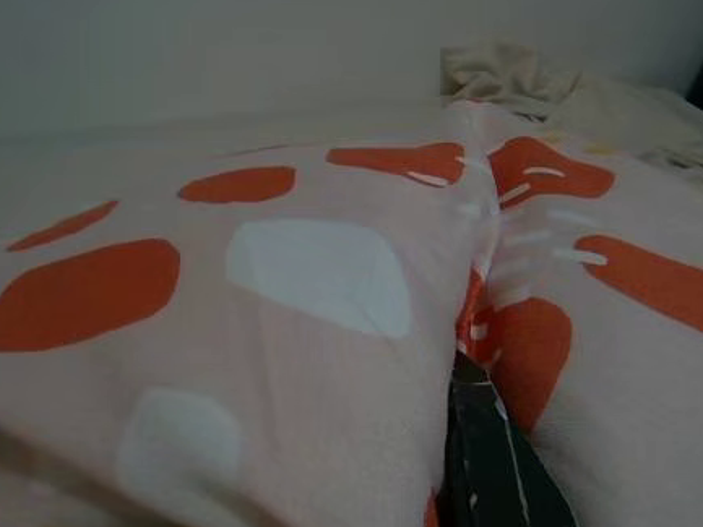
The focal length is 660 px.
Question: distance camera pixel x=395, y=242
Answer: It's about 9.4 centimetres away.

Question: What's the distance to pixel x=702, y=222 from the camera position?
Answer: It's roughly 11.7 centimetres from the lens.

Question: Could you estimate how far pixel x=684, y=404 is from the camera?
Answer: Its depth is about 7.9 centimetres.

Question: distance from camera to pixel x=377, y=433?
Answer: I'd estimate 6.8 centimetres.

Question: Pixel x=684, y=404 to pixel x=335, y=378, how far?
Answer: I get 4.3 centimetres.

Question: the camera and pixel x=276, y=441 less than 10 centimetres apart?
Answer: Yes

